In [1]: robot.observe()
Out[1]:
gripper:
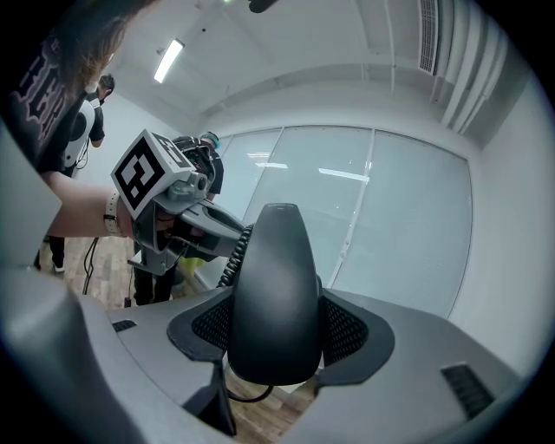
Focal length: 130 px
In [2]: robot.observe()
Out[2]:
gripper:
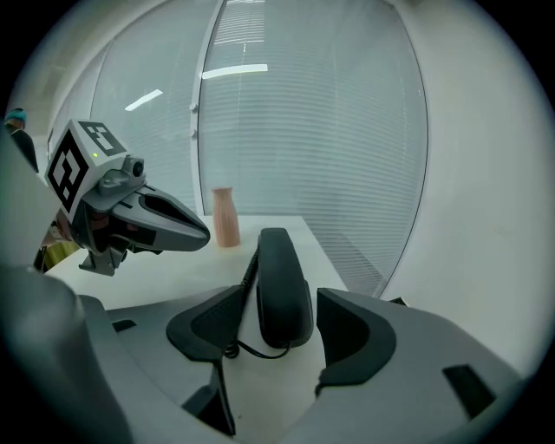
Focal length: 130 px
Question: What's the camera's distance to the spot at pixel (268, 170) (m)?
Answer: 0.46

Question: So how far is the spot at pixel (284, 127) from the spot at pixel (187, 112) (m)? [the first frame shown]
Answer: 3.07

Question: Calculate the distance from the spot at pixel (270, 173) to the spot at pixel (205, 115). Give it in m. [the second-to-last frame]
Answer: 3.35

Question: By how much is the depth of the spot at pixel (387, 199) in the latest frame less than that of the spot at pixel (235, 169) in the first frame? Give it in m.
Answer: 1.19

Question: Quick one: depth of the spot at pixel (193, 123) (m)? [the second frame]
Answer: 0.37

